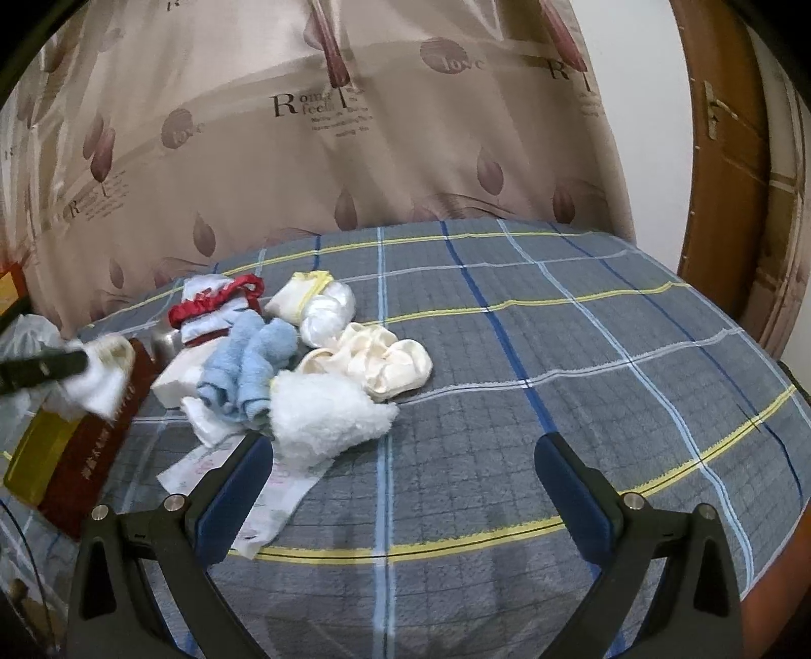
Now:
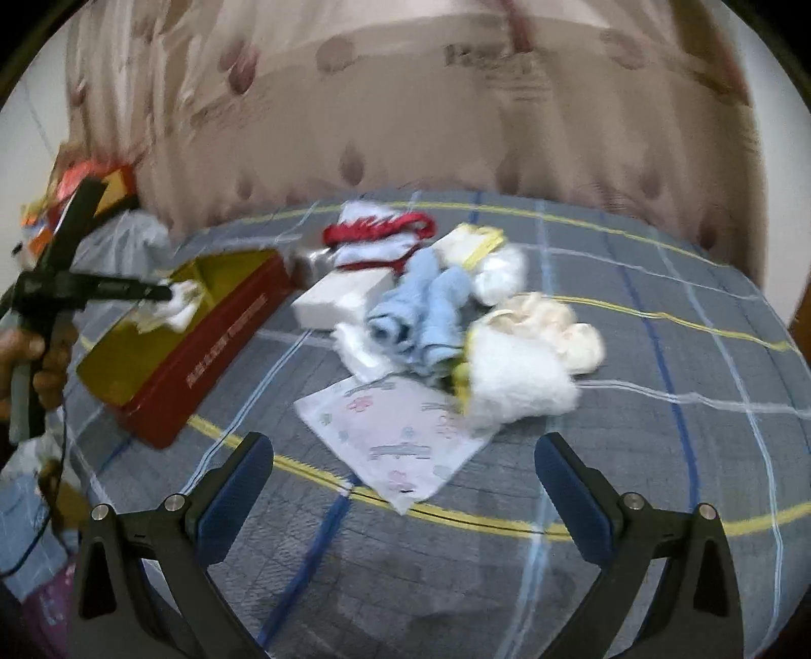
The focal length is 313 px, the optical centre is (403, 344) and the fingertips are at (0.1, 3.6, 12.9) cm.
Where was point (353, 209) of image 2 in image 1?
[191, 286]
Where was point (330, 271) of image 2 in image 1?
[182, 349]
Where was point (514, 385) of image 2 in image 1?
[313, 422]
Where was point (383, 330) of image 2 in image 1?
[206, 397]
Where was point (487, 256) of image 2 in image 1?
[312, 300]
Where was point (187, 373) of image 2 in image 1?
[82, 467]
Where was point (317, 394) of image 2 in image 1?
[175, 465]
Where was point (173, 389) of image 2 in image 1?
[75, 483]
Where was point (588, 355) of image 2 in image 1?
[411, 370]
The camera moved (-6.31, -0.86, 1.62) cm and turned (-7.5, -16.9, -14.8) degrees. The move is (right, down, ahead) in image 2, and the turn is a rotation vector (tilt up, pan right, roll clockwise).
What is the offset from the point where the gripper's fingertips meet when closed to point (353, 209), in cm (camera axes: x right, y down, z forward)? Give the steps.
Same point in image 1: (191, 286)
Lens distortion: too large to triangulate
Estimated depth ~ 31.0 cm
Right of the camera ~ -5.4 cm
Down from the camera ~ -14.4 cm
From the fingertips = (right, down, depth) - fingertips = (-5.4, -14.4, 31.0) - (0.1, 3.6, 12.9) = (-5.5, -18.0, 18.1) cm
Would the fingertips close on that exact spot? no
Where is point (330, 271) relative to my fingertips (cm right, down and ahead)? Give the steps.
Same point in image 1: (182, 349)
Lens distortion: too large to triangulate
Estimated depth ~ 32.5 cm
Right of the camera ~ -8.0 cm
Down from the camera ~ -7.8 cm
From the fingertips = (right, down, depth) - fingertips = (-8.0, -7.8, 32.5) - (0.1, 3.6, 12.9) = (-8.1, -11.4, 19.6) cm
Would the fingertips close on that exact spot? no
